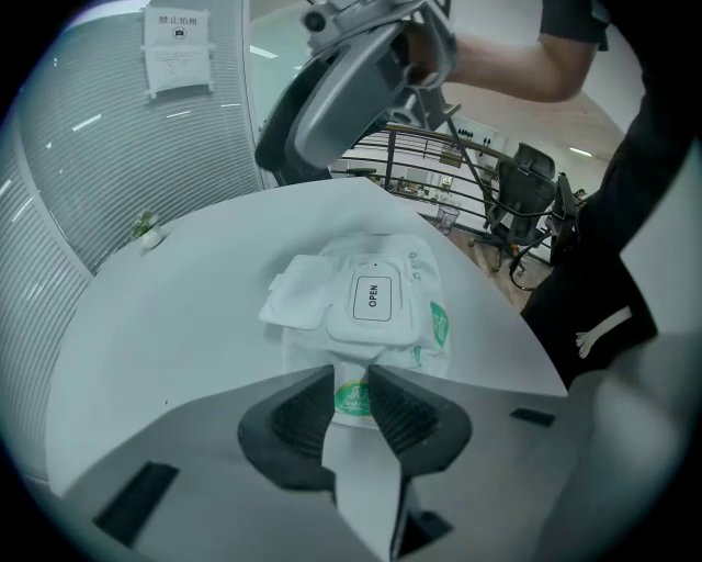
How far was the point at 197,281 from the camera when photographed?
0.587 feet

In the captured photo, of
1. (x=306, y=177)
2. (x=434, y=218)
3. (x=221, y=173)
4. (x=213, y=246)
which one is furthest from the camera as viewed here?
(x=434, y=218)

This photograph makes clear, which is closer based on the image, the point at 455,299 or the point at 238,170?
the point at 455,299

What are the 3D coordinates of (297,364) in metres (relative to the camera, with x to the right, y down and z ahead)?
(-0.043, 0.065, 0.119)

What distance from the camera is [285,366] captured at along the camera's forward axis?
0.397 feet

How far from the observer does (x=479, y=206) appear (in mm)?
1897

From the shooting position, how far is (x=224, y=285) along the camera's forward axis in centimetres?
17.6

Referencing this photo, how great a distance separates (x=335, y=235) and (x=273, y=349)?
0.185 m

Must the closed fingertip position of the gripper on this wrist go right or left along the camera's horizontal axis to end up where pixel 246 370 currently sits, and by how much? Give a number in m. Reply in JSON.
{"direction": "left", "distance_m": 0.097}

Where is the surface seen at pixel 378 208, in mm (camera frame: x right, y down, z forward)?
(58, -161, 336)

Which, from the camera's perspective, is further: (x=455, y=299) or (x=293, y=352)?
(x=455, y=299)

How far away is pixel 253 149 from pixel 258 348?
1.323m

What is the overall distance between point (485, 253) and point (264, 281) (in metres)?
2.249

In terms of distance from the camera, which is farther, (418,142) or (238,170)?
(418,142)

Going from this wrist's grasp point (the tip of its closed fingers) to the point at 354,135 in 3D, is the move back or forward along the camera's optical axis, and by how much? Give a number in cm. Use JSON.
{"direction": "back", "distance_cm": 3.9}

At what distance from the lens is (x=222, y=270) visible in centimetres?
19.3

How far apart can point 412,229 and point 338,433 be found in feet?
0.991

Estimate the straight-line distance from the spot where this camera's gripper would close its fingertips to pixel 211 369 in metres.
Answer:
0.137

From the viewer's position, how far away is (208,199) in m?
0.683

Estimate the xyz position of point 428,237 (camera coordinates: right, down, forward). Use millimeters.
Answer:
(134, -79, 270)

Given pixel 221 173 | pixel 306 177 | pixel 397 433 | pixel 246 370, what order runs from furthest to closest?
pixel 306 177 > pixel 221 173 > pixel 246 370 > pixel 397 433

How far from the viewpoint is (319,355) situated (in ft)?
0.382

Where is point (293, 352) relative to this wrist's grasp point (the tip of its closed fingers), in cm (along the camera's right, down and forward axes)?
(-5.5, 0.3, 1.2)

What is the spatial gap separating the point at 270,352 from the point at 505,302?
291 mm

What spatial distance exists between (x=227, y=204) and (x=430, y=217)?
1.936 metres

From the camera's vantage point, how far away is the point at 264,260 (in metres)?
0.208

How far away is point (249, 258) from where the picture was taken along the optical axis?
210 mm
